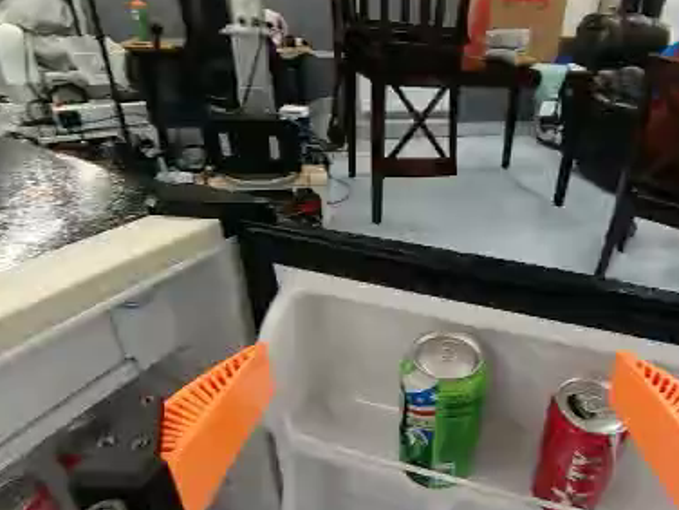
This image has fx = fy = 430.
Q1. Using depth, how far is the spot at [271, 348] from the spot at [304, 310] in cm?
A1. around 4.0 cm

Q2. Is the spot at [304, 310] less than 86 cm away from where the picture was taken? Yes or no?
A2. yes

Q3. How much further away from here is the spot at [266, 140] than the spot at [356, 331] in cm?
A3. around 130.9 cm

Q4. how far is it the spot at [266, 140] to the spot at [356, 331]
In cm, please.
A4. around 141.9 cm

